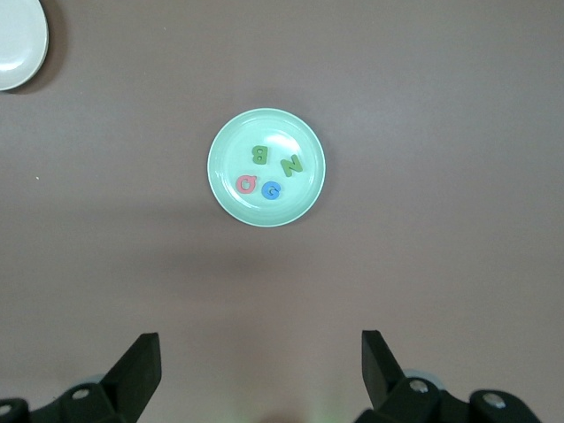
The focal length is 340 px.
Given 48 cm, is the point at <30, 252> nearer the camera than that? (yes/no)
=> No.
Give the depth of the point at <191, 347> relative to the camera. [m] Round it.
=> 0.66 m, roughly.
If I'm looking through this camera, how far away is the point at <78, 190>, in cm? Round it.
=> Maybe 62 cm.
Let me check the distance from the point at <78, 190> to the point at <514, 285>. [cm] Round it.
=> My estimate is 81 cm.
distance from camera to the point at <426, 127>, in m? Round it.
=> Close to 0.58 m.
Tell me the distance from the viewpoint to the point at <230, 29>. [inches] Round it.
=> Close to 22 in.
